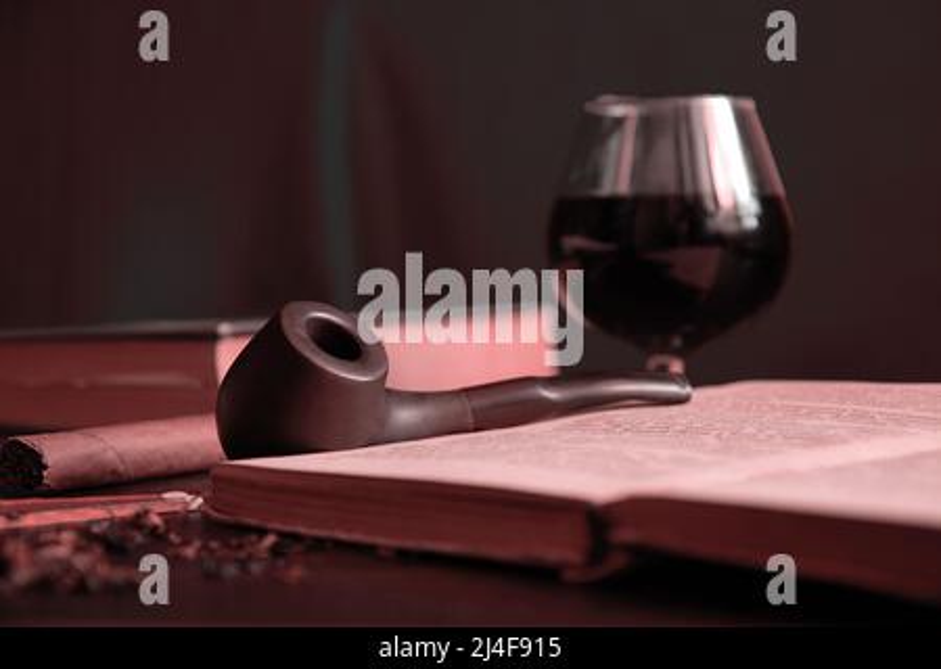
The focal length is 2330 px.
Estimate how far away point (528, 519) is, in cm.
57.9
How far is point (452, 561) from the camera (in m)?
0.597
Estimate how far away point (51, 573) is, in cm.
57.1
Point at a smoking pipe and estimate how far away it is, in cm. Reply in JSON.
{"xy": [358, 406], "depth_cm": 66.4}
